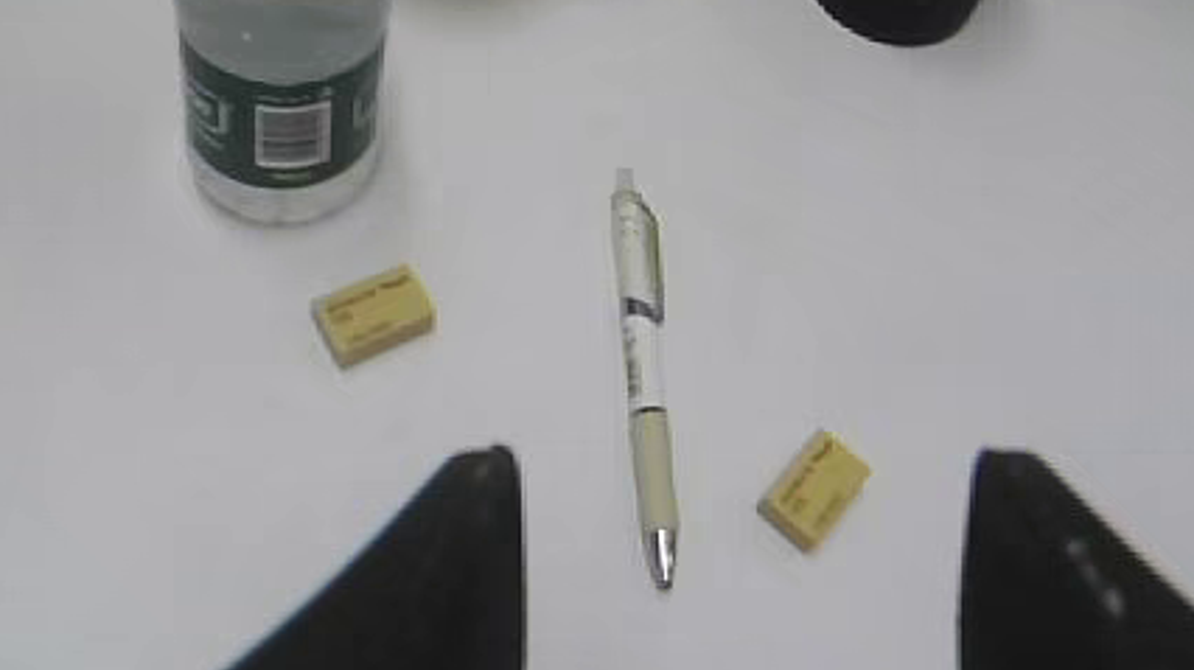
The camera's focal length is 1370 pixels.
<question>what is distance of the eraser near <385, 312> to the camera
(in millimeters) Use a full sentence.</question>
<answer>Looking through the camera, the eraser near <385, 312> is about 425 millimeters away.</answer>
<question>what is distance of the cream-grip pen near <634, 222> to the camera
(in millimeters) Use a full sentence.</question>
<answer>Looking through the camera, the cream-grip pen near <634, 222> is about 470 millimeters away.</answer>
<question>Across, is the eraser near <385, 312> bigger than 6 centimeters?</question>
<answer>No.</answer>
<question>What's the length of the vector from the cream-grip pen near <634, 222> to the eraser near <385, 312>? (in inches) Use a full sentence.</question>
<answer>The direct distance between the cream-grip pen near <634, 222> and the eraser near <385, 312> works out to 3.6 inches.</answer>
